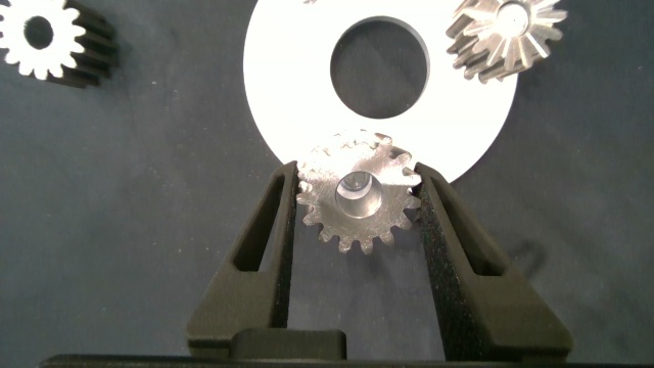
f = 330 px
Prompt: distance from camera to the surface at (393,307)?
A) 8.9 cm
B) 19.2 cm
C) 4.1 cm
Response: B)

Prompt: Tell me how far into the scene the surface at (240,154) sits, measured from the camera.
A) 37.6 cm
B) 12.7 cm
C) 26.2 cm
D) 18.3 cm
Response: D)

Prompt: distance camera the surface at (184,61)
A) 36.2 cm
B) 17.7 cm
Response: B)

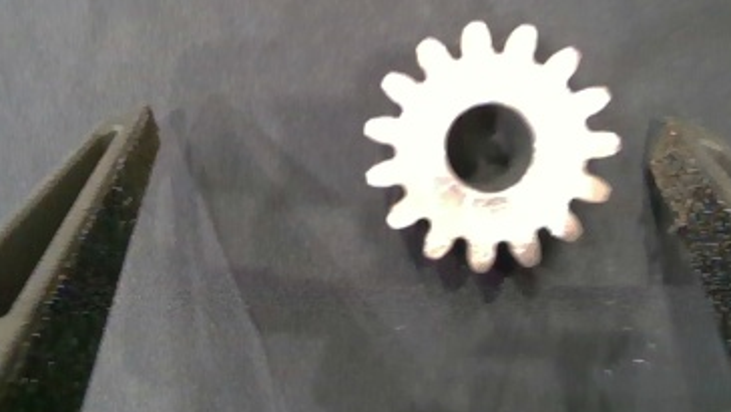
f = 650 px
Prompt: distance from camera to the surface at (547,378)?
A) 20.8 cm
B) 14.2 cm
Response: B)

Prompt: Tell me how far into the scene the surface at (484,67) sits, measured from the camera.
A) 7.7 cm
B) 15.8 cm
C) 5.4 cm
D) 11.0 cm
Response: D)

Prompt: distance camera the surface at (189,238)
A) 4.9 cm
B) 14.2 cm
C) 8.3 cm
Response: B)

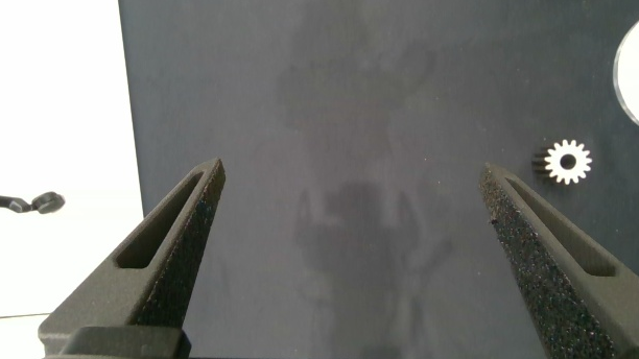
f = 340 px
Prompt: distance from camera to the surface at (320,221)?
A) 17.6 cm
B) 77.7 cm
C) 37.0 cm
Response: C)

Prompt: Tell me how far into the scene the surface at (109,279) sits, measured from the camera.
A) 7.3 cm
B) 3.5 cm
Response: A)

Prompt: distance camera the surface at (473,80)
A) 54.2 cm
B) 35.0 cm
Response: B)

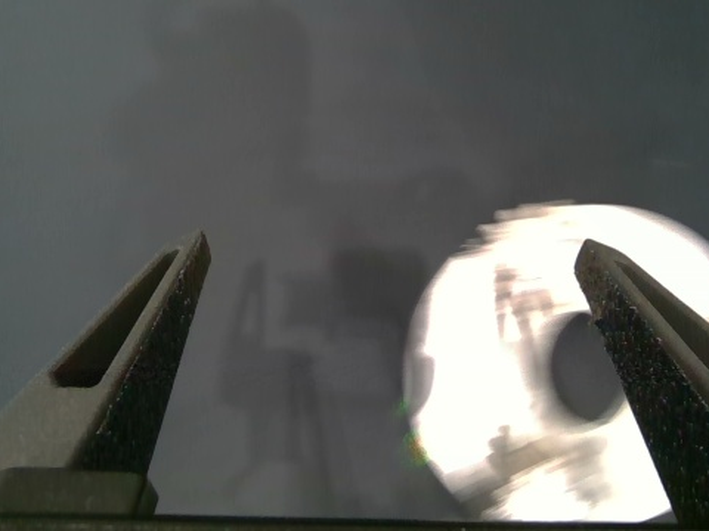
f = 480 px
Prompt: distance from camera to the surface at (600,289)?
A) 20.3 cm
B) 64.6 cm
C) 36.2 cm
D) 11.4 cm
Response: D)

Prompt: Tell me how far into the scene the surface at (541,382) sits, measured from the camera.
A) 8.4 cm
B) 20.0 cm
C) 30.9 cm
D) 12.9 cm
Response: B)

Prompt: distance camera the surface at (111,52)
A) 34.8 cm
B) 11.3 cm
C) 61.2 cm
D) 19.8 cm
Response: D)

